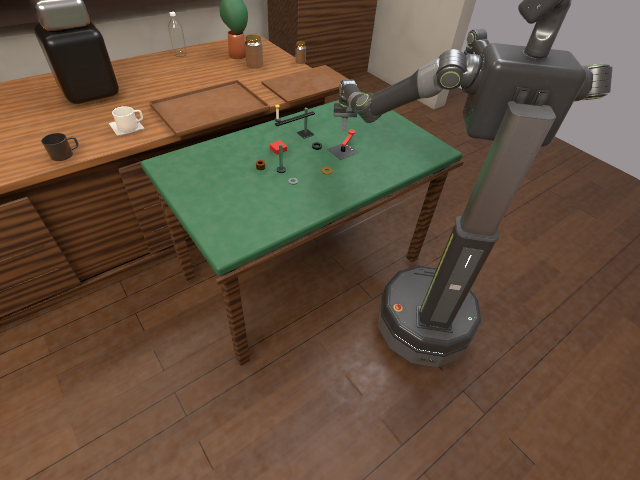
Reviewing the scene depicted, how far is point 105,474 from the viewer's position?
5.592 ft

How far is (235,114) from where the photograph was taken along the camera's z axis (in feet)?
7.149

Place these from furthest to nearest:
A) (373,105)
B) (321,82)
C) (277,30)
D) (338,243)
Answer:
(277,30), (338,243), (321,82), (373,105)

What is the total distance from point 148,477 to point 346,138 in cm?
179.6

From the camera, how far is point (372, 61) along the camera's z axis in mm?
4573

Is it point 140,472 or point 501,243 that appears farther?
point 501,243

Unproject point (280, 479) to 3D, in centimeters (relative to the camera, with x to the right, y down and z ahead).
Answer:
(-17.2, 104.6, 172.8)

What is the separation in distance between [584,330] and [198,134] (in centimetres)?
248.7

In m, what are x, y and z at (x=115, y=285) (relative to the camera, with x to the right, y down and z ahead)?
(-1.233, 0.274, 2.385)

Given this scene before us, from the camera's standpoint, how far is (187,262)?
233.5 cm

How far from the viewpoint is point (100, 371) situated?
201.6 cm

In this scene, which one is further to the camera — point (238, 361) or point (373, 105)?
point (238, 361)

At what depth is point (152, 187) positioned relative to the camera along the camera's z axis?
7.073 ft

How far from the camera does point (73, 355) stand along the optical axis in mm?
2066

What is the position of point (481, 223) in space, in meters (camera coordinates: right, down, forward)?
(0.610, -0.062, 1.494)

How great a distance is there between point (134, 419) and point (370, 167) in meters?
1.640

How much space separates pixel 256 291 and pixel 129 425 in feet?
3.071

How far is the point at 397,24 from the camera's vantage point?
4082mm

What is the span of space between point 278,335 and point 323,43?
10.228 ft

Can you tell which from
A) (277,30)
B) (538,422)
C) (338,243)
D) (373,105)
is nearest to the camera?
(373,105)

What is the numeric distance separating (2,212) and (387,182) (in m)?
1.743

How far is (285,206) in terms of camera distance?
1690mm

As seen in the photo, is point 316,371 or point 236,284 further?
point 316,371
